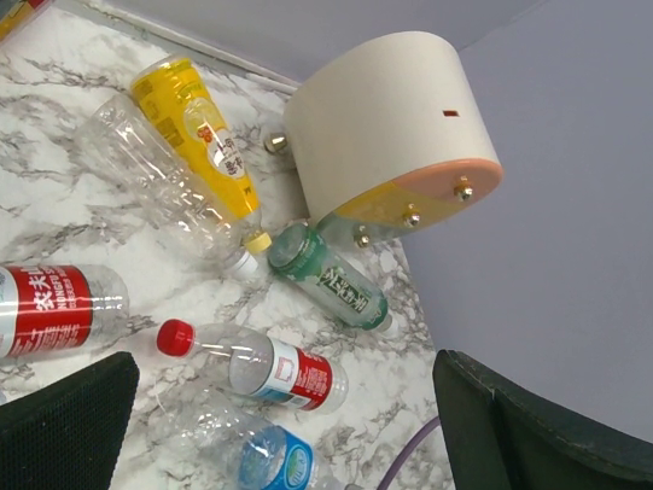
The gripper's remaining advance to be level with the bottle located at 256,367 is 19.0 cm.
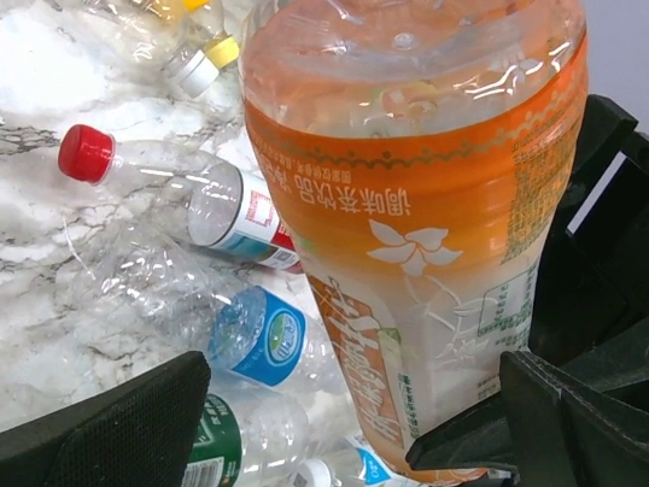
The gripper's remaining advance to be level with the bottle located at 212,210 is 19.9 cm.
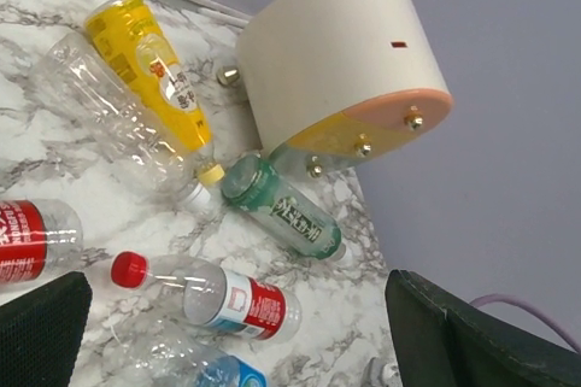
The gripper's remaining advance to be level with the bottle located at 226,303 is 18.0 cm.
